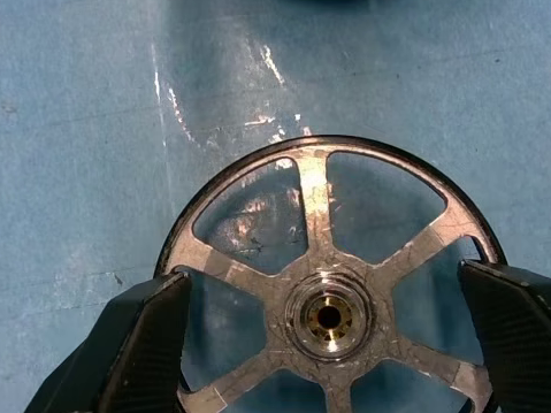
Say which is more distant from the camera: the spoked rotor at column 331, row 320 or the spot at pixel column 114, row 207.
the spot at pixel column 114, row 207

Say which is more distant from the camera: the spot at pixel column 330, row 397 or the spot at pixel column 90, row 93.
the spot at pixel column 90, row 93

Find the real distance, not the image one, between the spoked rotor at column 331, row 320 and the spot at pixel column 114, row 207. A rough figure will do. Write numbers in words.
three inches

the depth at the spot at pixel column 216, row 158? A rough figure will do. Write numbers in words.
five inches

